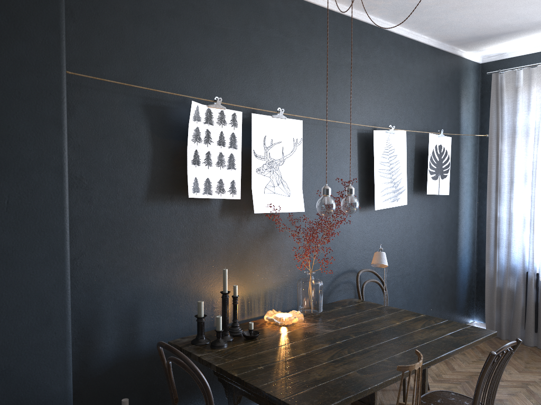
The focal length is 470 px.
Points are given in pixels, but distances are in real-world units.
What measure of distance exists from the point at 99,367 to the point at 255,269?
115 cm

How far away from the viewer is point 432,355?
2.42m

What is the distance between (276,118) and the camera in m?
3.15

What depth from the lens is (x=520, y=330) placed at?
4747 mm

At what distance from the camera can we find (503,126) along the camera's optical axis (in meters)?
4.84

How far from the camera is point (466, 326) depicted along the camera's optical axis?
115 inches

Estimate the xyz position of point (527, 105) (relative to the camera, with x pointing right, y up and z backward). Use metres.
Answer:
(2.53, 1.03, -4.61)

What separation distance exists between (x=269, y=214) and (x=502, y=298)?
3023 millimetres

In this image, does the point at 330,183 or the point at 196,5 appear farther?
the point at 330,183

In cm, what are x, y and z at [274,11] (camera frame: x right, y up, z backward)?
(3, 137, -322)

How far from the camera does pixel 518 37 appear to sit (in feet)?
14.4

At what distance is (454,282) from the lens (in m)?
4.97

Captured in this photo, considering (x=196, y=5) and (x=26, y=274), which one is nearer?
(x=26, y=274)

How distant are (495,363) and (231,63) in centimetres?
228

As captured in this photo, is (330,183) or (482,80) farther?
(482,80)

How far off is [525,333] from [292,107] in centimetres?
338

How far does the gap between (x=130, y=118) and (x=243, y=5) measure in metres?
1.12

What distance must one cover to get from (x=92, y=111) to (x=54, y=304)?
3.30ft

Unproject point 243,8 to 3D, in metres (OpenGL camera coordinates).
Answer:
(-0.18, 1.31, -3.05)

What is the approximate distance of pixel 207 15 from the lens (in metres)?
2.88

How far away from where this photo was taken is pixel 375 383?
2083mm

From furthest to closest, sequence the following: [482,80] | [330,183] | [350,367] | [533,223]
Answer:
[482,80] → [533,223] → [330,183] → [350,367]

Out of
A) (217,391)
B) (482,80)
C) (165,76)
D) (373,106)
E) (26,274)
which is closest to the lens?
(26,274)
